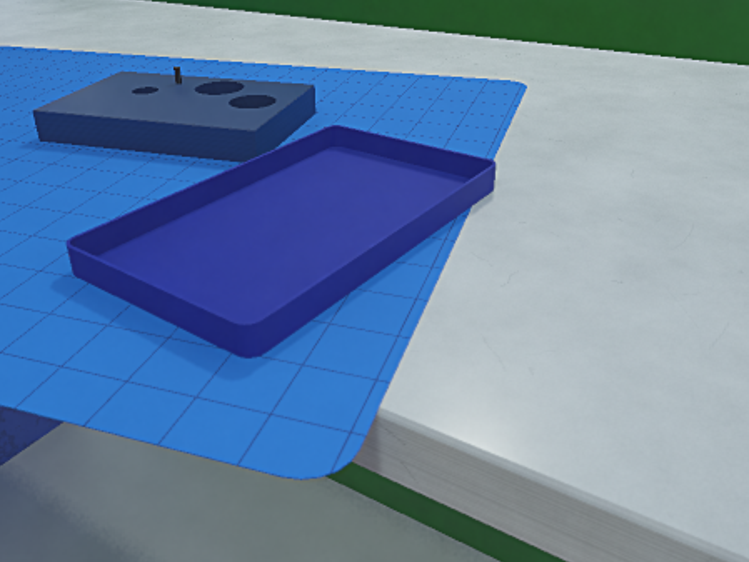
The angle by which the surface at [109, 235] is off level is 90 deg.
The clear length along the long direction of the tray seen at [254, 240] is 185 mm.
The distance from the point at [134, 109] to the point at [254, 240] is 171 mm.
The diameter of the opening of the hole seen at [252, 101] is 30 mm.
